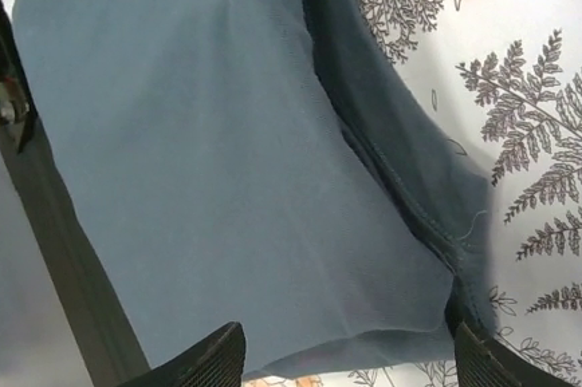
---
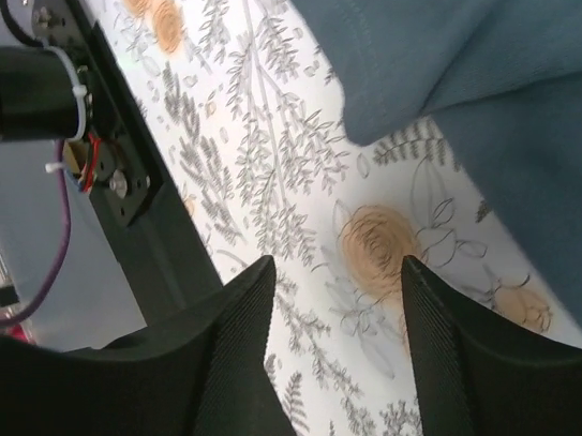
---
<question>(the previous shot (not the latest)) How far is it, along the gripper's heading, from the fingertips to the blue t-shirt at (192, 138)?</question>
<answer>About 3.7 in.</answer>
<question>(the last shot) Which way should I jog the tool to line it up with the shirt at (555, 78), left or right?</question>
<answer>Going by the photo, right.</answer>
